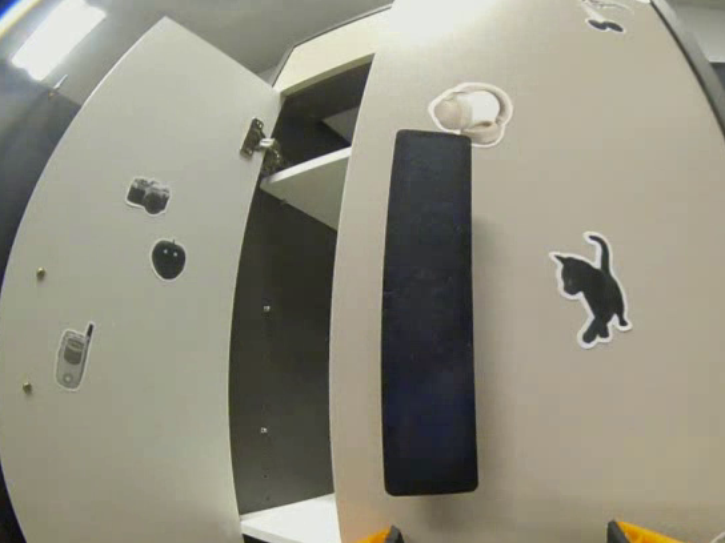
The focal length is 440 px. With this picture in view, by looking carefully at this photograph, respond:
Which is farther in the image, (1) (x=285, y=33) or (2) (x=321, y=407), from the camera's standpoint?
(1) (x=285, y=33)

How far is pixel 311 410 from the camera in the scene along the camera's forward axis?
0.55m

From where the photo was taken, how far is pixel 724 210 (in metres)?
0.19

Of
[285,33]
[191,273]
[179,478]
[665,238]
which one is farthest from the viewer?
[285,33]

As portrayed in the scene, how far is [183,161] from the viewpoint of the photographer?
1.383 feet

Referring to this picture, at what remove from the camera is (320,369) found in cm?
59.0

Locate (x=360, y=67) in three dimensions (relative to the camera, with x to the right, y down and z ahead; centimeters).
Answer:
(-2.5, -30.9, 51.4)

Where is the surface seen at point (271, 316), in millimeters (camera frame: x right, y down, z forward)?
(-117, 59, 527)

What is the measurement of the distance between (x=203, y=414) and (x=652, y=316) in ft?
1.34

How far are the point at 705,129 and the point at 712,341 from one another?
177 mm

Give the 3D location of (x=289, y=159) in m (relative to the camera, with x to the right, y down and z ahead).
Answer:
(-0.110, -0.178, 0.579)

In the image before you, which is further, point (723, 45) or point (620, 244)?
point (723, 45)

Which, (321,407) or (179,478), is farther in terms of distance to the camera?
(321,407)

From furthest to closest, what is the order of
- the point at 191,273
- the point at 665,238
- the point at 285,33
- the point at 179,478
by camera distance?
the point at 285,33
the point at 191,273
the point at 179,478
the point at 665,238

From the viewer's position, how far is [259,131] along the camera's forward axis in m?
0.52

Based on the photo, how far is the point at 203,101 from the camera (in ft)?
1.46

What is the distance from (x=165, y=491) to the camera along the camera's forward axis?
327mm

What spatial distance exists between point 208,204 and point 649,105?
0.43m

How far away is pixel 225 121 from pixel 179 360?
1.011ft

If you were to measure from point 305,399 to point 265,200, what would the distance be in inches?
11.81

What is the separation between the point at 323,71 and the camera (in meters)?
0.53

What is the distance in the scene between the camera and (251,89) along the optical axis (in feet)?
1.69

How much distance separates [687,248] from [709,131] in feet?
0.39
